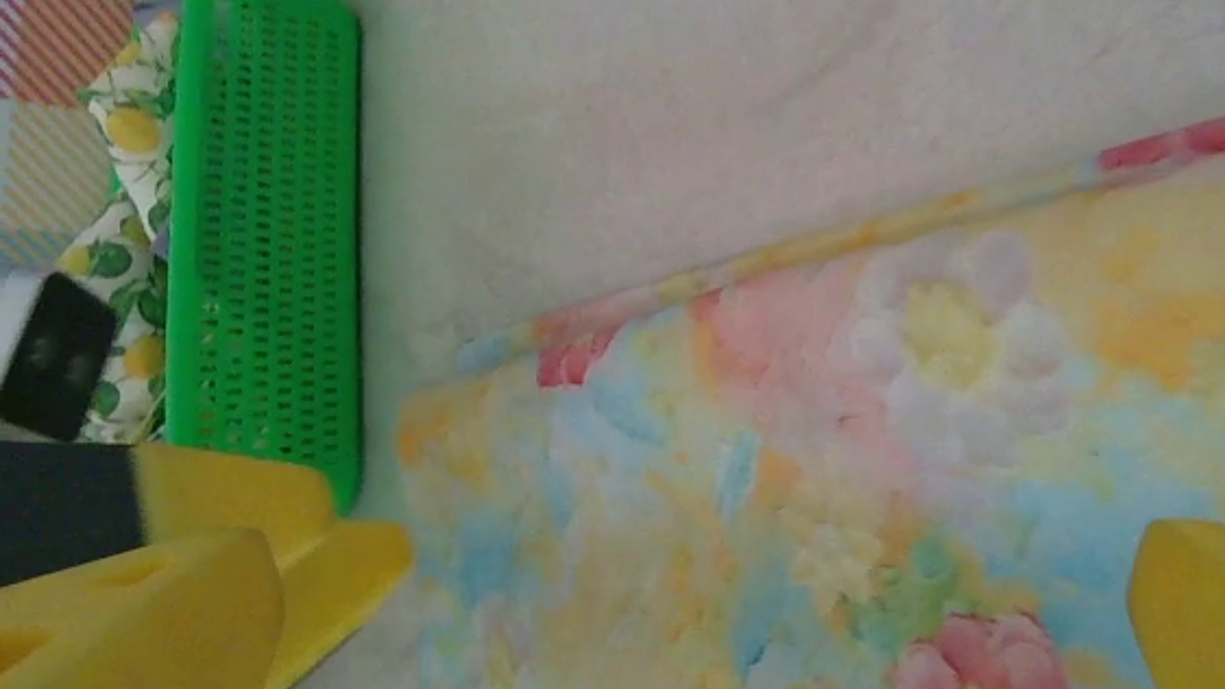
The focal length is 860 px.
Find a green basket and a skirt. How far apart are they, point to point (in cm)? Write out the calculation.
Green basket: pixel (262, 223), depth ≈ 43.0 cm
Skirt: pixel (938, 485), depth ≈ 18.2 cm
Offset in the image plane ≈ 27.5 cm
Depth offset = 43.0 − 18.2 = 24.8 cm
Distance = √(offset in the image plane² + depth offset²) = √(27.5² + 24.8²) = 37.0 cm
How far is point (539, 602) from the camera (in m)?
0.271
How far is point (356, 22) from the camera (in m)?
0.506
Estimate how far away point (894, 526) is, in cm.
18.9
